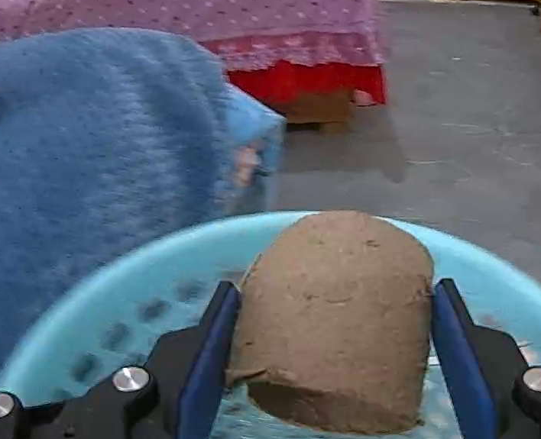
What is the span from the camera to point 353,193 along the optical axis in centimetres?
103.6

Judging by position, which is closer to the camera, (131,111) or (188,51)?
(131,111)

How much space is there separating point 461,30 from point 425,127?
92.5cm

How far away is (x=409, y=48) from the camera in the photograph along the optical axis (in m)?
1.67

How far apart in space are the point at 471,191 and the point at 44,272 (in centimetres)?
98.0

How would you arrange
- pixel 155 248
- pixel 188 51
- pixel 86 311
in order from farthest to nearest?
1. pixel 188 51
2. pixel 155 248
3. pixel 86 311

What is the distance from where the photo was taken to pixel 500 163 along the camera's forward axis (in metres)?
1.08

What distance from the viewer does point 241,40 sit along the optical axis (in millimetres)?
983

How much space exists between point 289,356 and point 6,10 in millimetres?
1155

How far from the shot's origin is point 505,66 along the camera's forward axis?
1529 millimetres

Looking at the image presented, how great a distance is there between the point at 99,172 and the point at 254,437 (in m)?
0.22

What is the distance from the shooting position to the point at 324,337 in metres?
0.10

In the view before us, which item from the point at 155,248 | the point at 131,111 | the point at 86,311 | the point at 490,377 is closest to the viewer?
the point at 490,377

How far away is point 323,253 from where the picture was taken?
0.381 ft

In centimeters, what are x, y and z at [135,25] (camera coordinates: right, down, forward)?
(-31.2, -42.0, 95.8)

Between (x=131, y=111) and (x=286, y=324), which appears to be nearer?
(x=286, y=324)

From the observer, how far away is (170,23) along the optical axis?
956 millimetres

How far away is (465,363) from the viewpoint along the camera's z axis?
0.276 ft

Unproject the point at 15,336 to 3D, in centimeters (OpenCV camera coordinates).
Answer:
(-12.1, 5.7, 19.5)

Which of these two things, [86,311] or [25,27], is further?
[25,27]

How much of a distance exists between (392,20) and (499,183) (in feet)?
4.04

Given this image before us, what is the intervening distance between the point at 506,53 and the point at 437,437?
1.78 meters

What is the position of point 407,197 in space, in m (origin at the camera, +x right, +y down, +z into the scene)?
(0.303, -0.047, 1.014)
